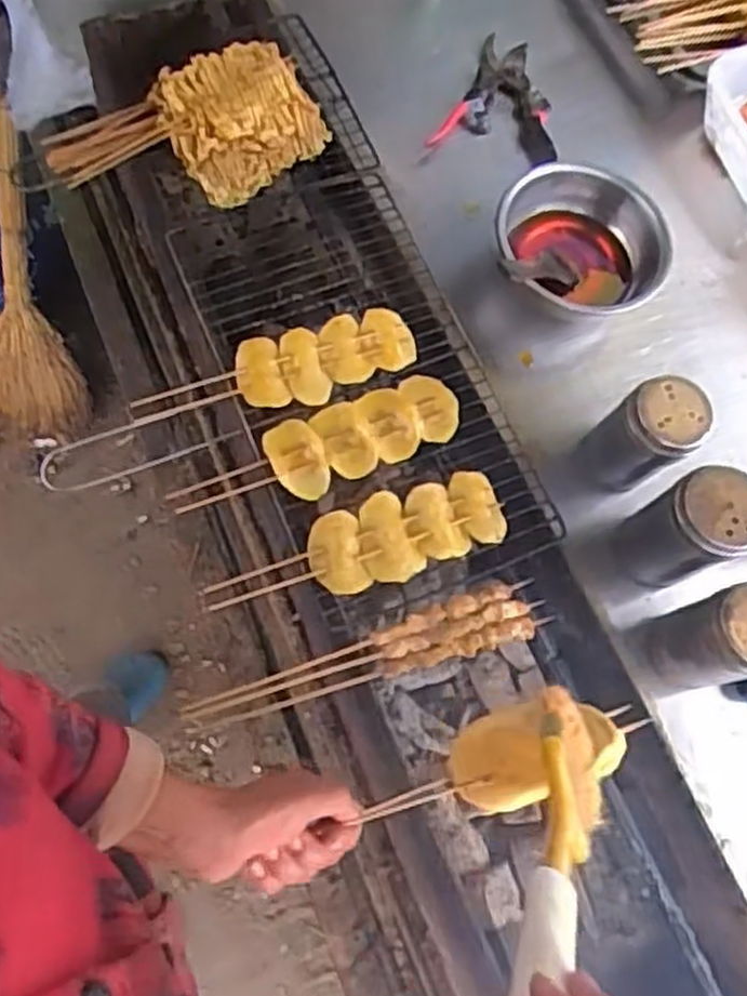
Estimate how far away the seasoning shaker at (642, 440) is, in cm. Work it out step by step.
Edge pixels: (588, 488), (700, 387)
True size ≈ 12.7 cm
Size in the image = √((700 - 588)² + (488 - 387)²) = 151 px
Focal length ≈ 850 px
Depth = focal length × true size / size in the image = 850 × 12.7 / 151 = 71.5 cm
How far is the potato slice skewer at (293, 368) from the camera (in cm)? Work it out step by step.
Edge pixels: (137, 407), (414, 338)
True size ≈ 24.3 cm
Size in the image = √((414 - 137)² + (407 - 338)²) = 285 px
Depth = focal length × true size / size in the image = 850 × 24.3 / 285 = 72.5 cm
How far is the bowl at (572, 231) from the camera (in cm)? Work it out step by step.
Edge pixels: (495, 240), (672, 240)
True size ≈ 16.7 cm
Size in the image = 672 - 495 = 177 px
Depth = focal length × true size / size in the image = 850 × 16.7 / 177 = 80.2 cm
